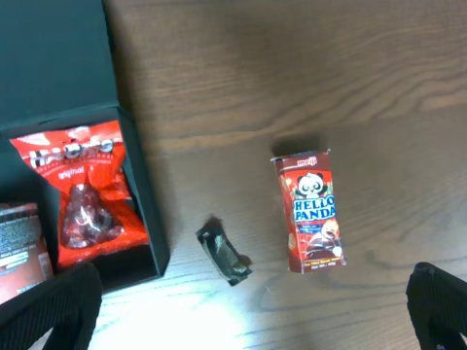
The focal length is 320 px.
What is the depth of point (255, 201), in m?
0.417
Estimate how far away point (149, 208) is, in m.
0.350
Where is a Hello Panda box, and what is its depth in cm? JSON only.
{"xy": [305, 171], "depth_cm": 37.6}
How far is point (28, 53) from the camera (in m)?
0.328
